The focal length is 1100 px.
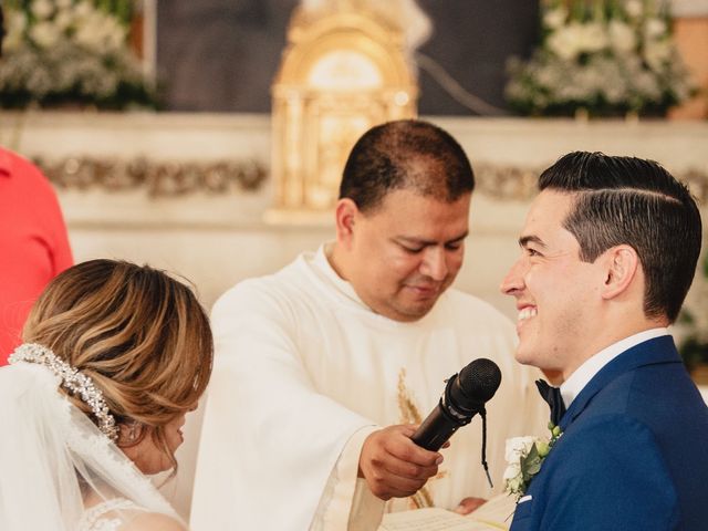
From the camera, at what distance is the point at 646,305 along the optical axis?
216cm

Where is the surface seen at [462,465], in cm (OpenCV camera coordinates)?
(35, 63, 350)

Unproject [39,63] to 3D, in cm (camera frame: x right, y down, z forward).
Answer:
(-206, -132, 721)

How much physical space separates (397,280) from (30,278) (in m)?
1.12

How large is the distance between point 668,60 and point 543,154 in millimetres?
1033

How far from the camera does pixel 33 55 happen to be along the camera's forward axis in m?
7.19

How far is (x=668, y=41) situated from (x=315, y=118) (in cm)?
239

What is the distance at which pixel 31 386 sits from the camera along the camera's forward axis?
6.82ft

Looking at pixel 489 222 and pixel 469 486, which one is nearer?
pixel 469 486

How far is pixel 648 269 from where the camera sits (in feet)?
7.08

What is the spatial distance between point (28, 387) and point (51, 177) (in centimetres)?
540

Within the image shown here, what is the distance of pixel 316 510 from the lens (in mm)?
2988

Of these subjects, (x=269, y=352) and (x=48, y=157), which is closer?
(x=269, y=352)

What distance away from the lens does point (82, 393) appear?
6.91 feet

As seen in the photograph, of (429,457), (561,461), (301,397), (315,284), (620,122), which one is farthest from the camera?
(620,122)

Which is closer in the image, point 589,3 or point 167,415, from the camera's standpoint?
point 167,415

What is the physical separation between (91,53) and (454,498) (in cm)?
478

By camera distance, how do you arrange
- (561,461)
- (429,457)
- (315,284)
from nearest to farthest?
(561,461)
(429,457)
(315,284)

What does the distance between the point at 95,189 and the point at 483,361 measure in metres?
5.53

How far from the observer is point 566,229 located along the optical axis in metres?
2.26

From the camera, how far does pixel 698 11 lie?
800cm

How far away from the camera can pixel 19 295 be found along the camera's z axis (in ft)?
10.3

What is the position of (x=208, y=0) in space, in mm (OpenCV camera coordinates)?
(-1079, -1965, 8188)
